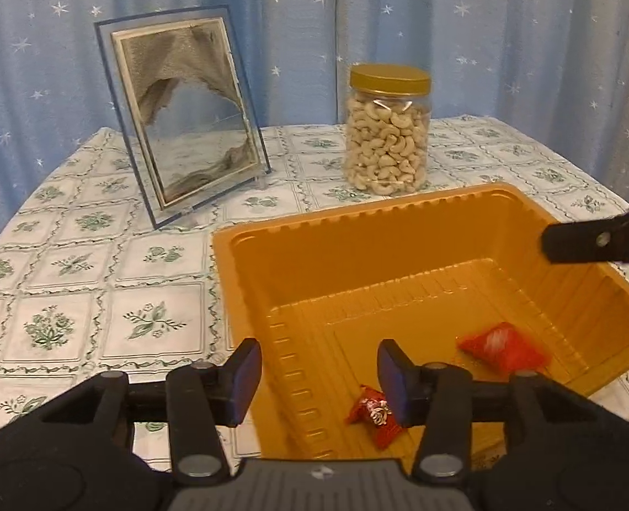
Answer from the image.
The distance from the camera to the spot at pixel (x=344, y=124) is 27 in.
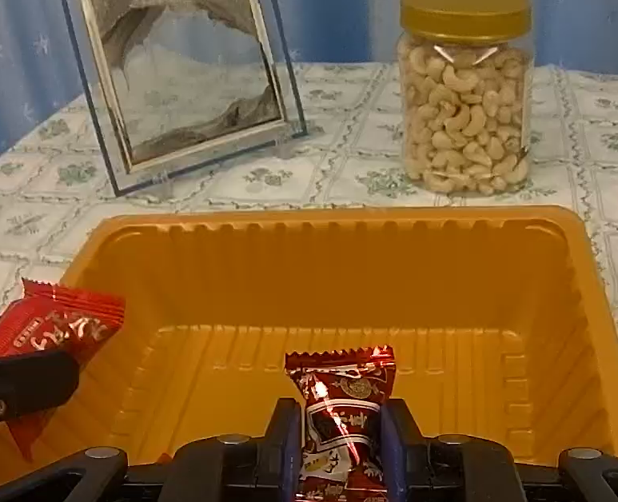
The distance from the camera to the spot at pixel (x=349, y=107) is 23 in.
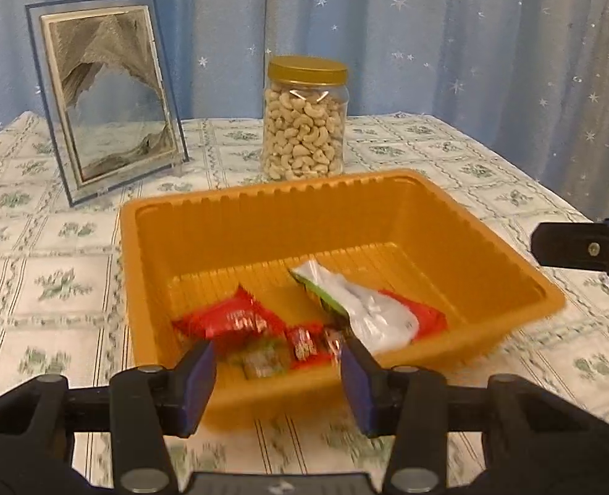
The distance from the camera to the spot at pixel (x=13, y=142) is 23 in.
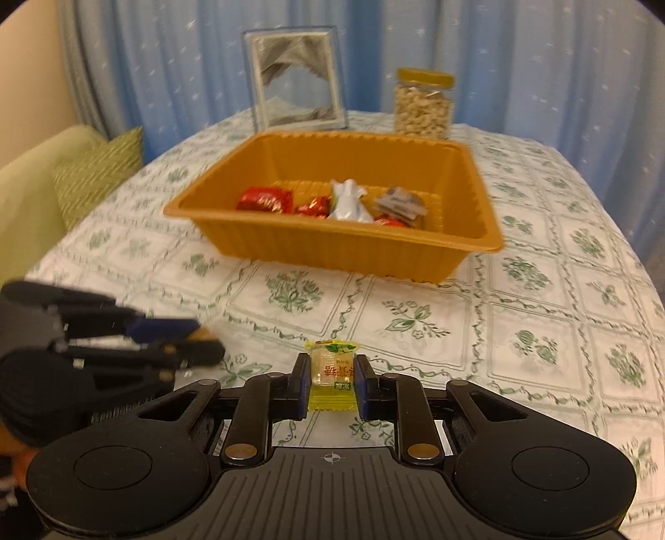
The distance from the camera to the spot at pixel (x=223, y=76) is 30 in.
